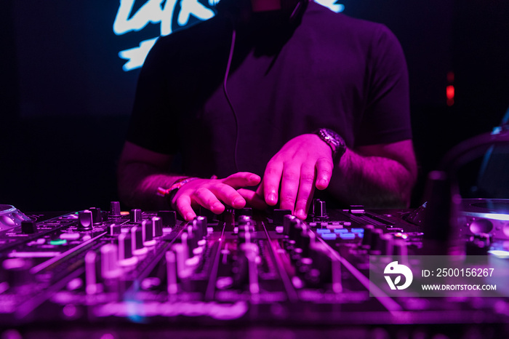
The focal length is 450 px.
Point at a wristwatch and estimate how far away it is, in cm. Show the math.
Pixel: (332, 142)
Opposite edges: (321, 128), (342, 154)
Apparent size = sqrt((342 - 321)**2 + (154 - 128)**2) = 33 px
True size ~ 6.0 cm
Distance from the camera = focal length * true size / apparent size = 450 * 6.0 / 33 = 81.8 cm
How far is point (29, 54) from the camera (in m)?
1.178
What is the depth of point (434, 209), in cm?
47.1
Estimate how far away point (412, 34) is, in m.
1.110
